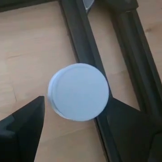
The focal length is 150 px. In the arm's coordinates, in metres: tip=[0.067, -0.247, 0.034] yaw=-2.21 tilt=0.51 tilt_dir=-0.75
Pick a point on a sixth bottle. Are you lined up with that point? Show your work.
Sixth bottle: pixel (78, 92)
Where the gripper would land: (76, 105)
Offset right in the image ≈ -0.002 m
Offset up in the image ≈ 0.009 m
Image right, in the arm's axes = (cos(yaw), sin(yaw)) = (cos(-2.21), sin(-2.21)) = (-0.597, -0.803)
Image up, in the arm's axes = (-sin(yaw), cos(yaw)) = (0.803, -0.597)
Move = offset right × image right + offset up × image up = -0.002 × (-0.597, -0.803) + 0.009 × (0.803, -0.597) = (0.008, -0.004) m
Goal = tip + move = (0.067, -0.247) + (0.008, -0.004) = (0.075, -0.251) m
Length of the move = √(0.008² + (-0.004)²) = 0.009 m
Lined up (within 0.02 m)? 0.009 < 0.02, so yes
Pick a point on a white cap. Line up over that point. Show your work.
White cap: pixel (98, 101)
Where the gripper would land: (76, 105)
Offset right in the image ≈ 0.012 m
Offset up in the image ≈ 0.003 m
Image right, in the arm's axes = (cos(yaw), sin(yaw)) = (cos(-2.21), sin(-2.21)) = (-0.597, -0.803)
Image up, in the arm's axes = (-sin(yaw), cos(yaw)) = (0.803, -0.597)
Move = offset right × image right + offset up × image up = 0.012 × (-0.597, -0.803) + 0.003 × (0.803, -0.597) = (-0.005, -0.011) m
Goal = tip + move = (0.067, -0.247) + (-0.005, -0.011) = (0.062, -0.258) m
Length of the move = √((-0.005)² + (-0.011)²) = 0.012 m
Lined up before moving (within 0.02 m)? 0.012 < 0.02, so yes
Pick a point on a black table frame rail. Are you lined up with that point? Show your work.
Black table frame rail: pixel (85, 41)
Where the gripper would land: (76, 105)
Offset right in the image ≈ 0.014 m
Offset up in the image ≈ 0.064 m
Image right, in the arm's axes = (cos(yaw), sin(yaw)) = (cos(-2.21), sin(-2.21)) = (-0.597, -0.803)
Image up, in the arm's axes = (-sin(yaw), cos(yaw)) = (0.803, -0.597)
Move = offset right × image right + offset up × image up = 0.014 × (-0.597, -0.803) + 0.064 × (0.803, -0.597) = (0.043, -0.049) m
Goal = tip + move = (0.067, -0.247) + (0.043, -0.049) = (0.110, -0.296) m
Length of the move = √(0.043² + (-0.049)²) = 0.065 m
Lined up (within 0.02 m)? 0.065 ≥ 0.02, so no
